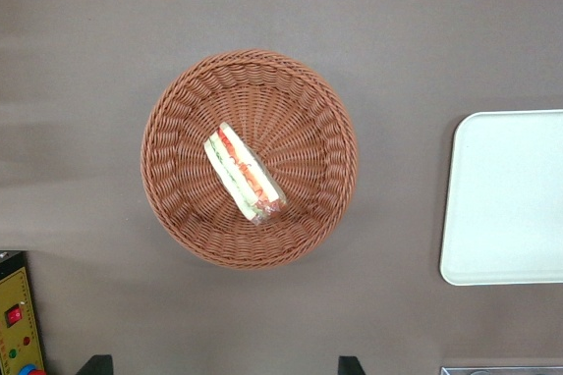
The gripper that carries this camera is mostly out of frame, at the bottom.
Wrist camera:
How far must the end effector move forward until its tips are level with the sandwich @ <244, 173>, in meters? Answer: 0.332 m
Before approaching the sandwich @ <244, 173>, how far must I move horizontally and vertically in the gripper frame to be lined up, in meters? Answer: 0.002 m to the left and 0.082 m up
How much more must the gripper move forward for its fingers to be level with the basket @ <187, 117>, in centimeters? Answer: 40.3 cm
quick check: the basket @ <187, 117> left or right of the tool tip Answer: left
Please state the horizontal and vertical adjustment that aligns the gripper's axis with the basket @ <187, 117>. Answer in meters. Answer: 0.084 m to the left and 0.160 m up
